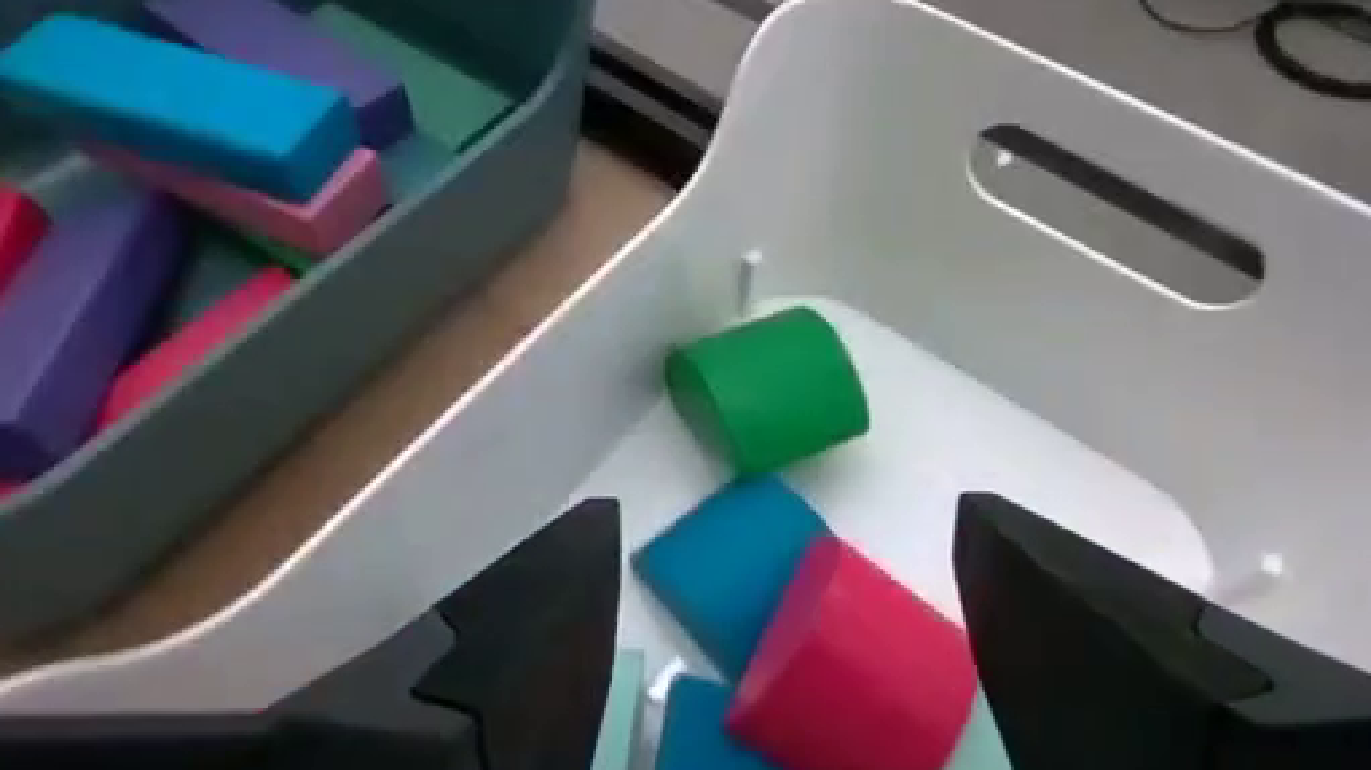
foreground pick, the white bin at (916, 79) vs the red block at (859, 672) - The red block.
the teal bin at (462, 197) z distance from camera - 18cm.
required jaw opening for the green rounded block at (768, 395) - 4cm.
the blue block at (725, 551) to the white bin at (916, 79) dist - 10cm.
